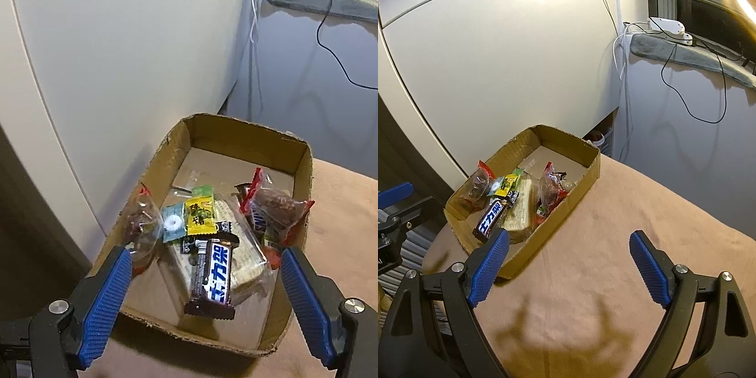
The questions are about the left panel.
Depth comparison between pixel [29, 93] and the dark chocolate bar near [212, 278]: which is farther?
dark chocolate bar near [212, 278]
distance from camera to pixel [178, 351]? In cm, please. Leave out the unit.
23.4
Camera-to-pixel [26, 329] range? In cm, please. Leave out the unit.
6.7
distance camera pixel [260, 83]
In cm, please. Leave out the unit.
73.8
